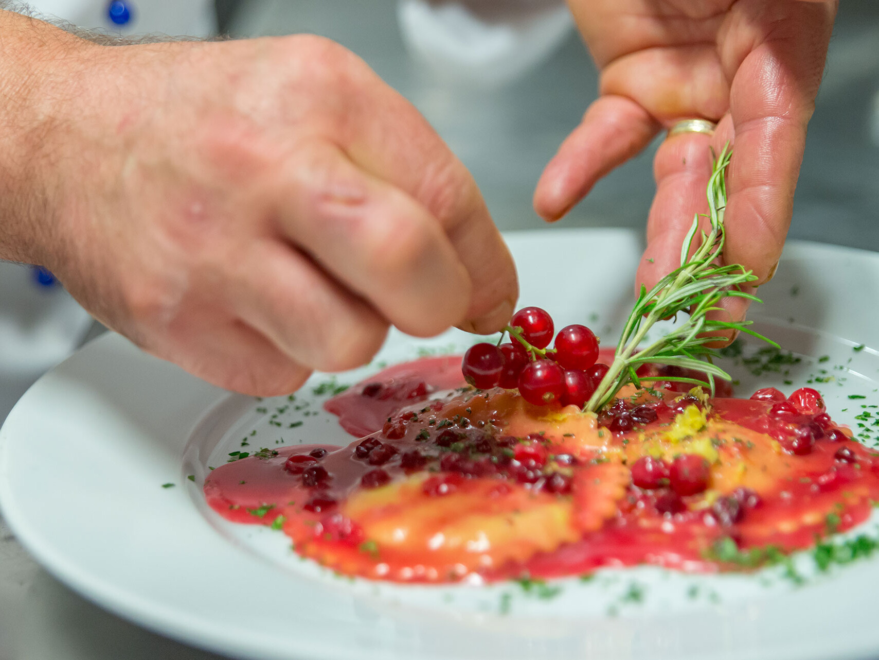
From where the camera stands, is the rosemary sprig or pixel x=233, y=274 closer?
Should be pixel x=233, y=274.
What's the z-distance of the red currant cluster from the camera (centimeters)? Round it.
Roughly 35 cm.
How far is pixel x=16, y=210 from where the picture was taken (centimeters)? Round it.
It's about 35 cm away.
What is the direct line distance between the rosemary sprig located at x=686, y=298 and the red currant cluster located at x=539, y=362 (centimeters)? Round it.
That's roughly 6 cm.
